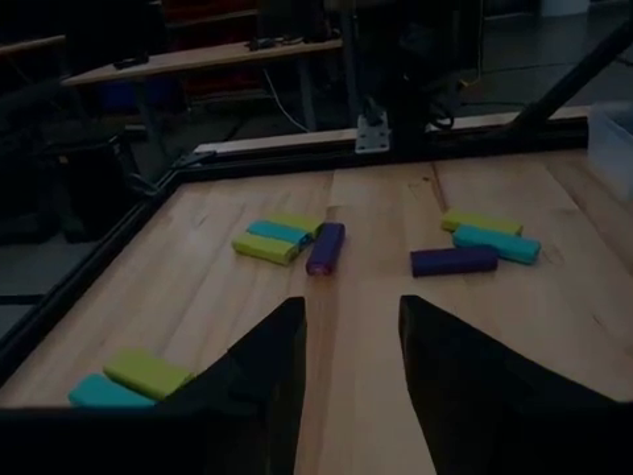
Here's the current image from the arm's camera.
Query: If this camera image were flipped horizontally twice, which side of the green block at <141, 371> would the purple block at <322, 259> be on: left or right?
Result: right
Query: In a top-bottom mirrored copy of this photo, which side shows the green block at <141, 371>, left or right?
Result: left
